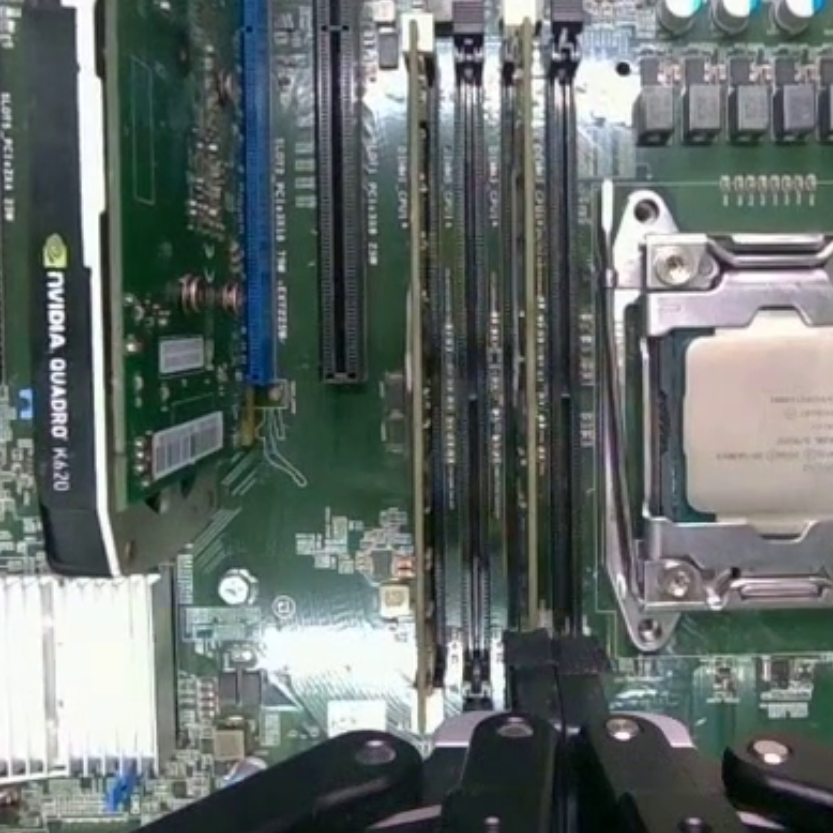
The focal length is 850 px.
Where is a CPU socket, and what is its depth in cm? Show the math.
Location: (774, 425)
Opposite edges: (770, 236), (779, 606)
Size in the image = √((779 - 770)² + (606 - 236)²) = 370 px
Actual size ≈ 8.2 cm
Depth = focal length × actual size / size in the image = 850 × 8.2 / 370 = 18.8 cm
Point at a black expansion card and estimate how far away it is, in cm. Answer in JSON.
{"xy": [69, 273], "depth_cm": 11.9}
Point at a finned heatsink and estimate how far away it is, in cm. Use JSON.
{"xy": [48, 675], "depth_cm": 18.0}
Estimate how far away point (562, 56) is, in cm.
18.1
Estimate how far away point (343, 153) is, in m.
0.186
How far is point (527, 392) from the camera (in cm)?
18.9
